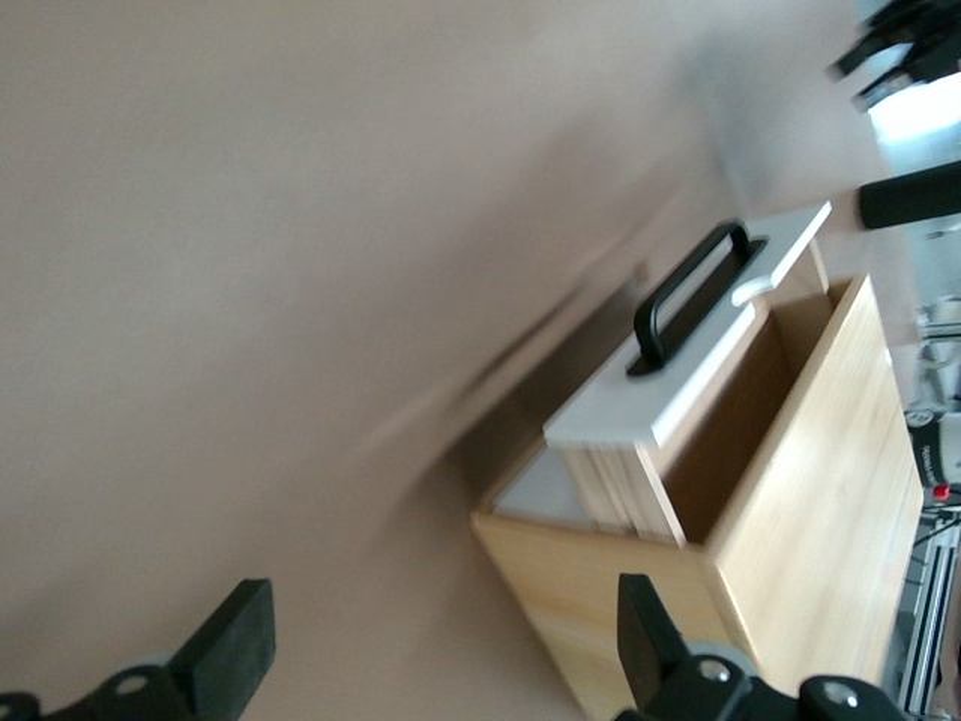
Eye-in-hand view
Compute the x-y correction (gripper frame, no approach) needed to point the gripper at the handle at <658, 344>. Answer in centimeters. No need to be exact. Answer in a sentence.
The alignment correction needed for the handle at <658, 344> in the end effector's frame is 12 cm to the right and 6 cm up.

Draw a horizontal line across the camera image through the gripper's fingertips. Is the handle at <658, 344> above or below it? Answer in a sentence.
In the camera image, the handle at <658, 344> is above the gripper's fingertips.

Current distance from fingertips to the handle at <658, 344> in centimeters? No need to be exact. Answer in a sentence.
Measured at the fingertips, my distance to the handle at <658, 344> is 24 cm.

